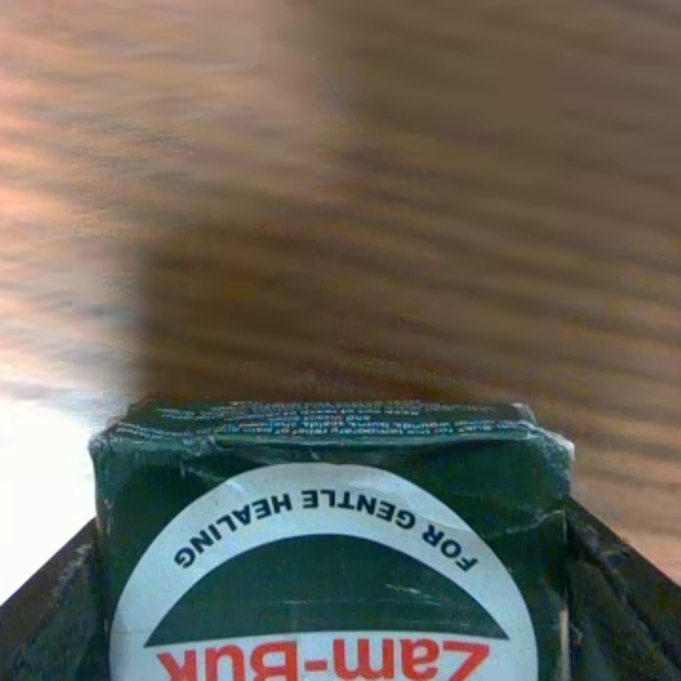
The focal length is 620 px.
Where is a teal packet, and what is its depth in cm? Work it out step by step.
Location: (330, 535)
Edge pixels: (97, 541), (565, 541)
Size in pixels = 565 - 97 = 468 px
Actual size ≈ 5.6 cm
Distance from the camera = focal length × actual size / size in pixels = 620 × 5.6 / 468 = 7.4 cm
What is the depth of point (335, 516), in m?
0.072
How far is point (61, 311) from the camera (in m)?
0.100
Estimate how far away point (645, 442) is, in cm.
11.2
